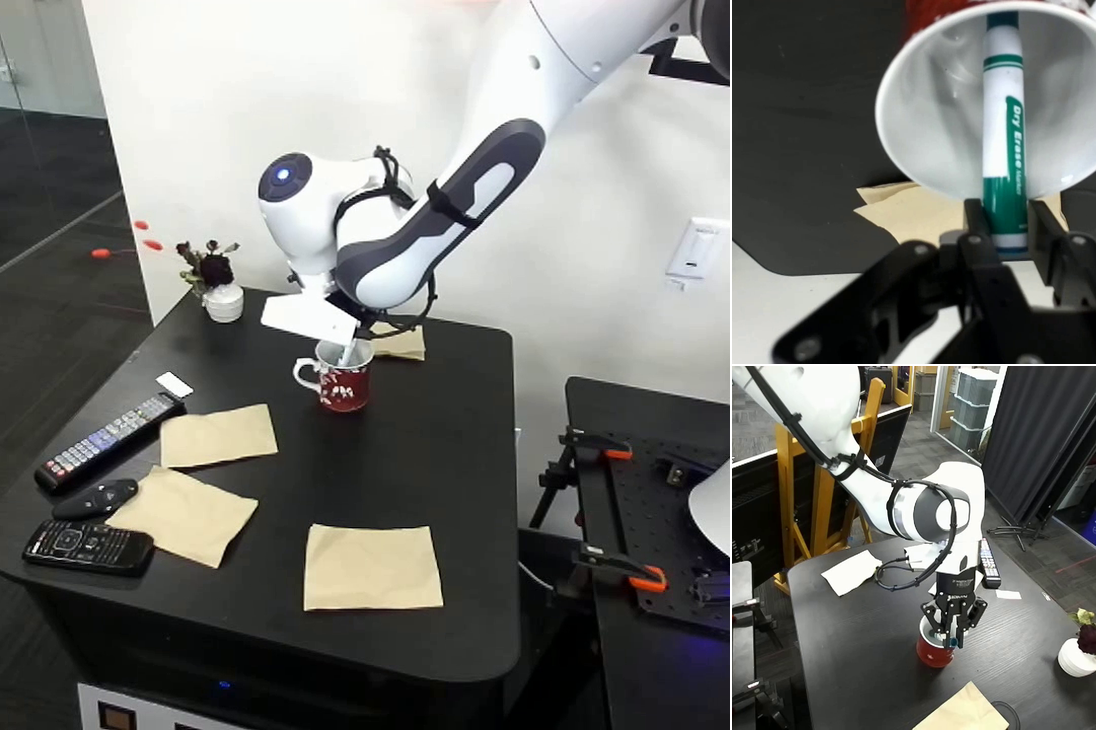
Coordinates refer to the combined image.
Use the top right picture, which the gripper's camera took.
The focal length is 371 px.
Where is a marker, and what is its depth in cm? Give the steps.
Position in the image: (1003, 126)
Edge pixels: (983, 136), (1024, 134)
Size in the image = √((1024 − 983)² + (136 − 134)²) = 41 px
Real size ≈ 1.7 cm
Distance = focal length × real size ÷ size in the image = 371 × 1.7 ÷ 41 = 15.4 cm
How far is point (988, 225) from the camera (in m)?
0.150
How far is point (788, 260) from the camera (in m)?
0.409
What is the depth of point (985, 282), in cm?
9.7
